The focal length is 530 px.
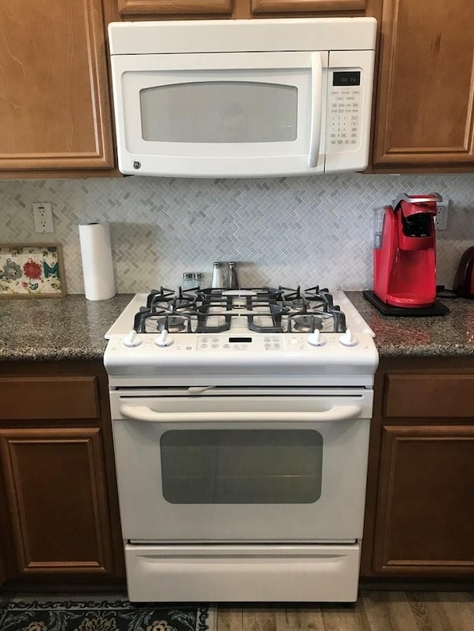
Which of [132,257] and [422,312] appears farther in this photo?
[132,257]

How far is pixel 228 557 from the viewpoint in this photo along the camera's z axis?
5.40ft

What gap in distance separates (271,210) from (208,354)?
75 cm

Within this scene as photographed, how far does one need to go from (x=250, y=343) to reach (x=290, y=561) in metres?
0.71

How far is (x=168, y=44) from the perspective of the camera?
4.94 feet

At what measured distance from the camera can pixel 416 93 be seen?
1606mm

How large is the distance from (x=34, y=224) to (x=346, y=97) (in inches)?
47.2

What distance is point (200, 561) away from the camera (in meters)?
1.65

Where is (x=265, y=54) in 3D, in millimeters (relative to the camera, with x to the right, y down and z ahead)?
(79, -737, 1504)

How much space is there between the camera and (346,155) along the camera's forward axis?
1.60 metres

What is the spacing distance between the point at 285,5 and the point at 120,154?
64 centimetres

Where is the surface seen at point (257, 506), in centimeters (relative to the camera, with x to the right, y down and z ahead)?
(6, 57, 159)

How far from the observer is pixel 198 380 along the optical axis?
4.85 ft

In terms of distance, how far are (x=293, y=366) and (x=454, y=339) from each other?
48cm

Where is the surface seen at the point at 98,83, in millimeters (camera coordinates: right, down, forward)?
(-417, -699, 1605)

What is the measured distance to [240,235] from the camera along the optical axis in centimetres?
199

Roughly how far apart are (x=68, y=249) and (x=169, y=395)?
837 millimetres

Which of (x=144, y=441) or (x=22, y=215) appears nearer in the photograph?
(x=144, y=441)

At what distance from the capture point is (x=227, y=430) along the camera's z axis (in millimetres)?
1530

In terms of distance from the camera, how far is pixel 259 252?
2.01m

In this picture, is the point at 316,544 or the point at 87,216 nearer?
the point at 316,544
